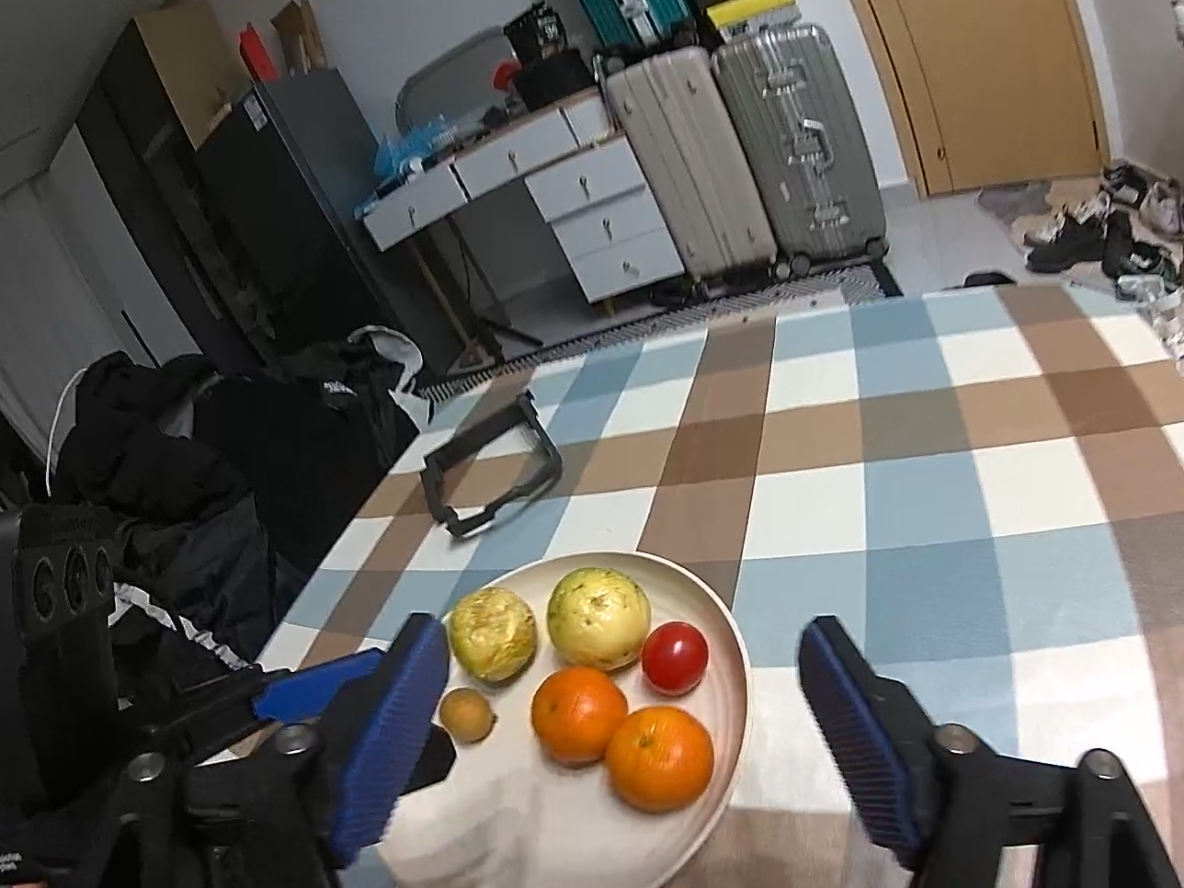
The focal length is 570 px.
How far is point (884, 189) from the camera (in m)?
1.754
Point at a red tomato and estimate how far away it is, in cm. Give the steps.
Position in the image: (677, 654)
Edge pixels: (658, 690), (691, 624)
Size in pixels = √((691 − 658)² + (690 − 624)²) = 74 px
Real size ≈ 3.1 cm
Depth = focal length × real size / size in pixels = 570 × 3.1 / 74 = 23.9 cm
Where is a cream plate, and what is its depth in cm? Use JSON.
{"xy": [518, 845], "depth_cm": 20.8}
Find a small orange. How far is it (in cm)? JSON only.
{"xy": [579, 708], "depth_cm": 21.3}
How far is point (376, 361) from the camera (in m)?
1.029
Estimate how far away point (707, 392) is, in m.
0.425
